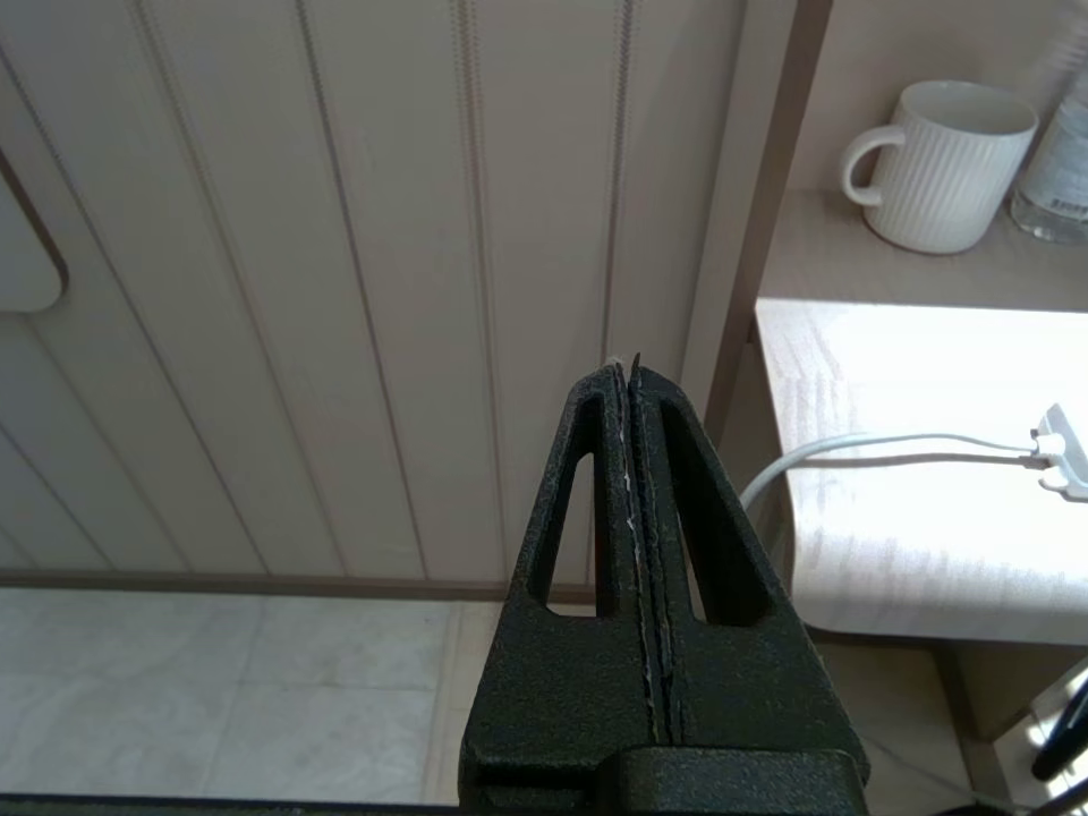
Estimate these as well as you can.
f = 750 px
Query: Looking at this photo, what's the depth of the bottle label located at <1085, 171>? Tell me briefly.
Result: I'd say 571 millimeters.
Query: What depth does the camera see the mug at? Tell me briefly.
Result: Close to 549 millimeters.
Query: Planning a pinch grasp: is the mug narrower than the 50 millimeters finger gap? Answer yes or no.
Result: No.
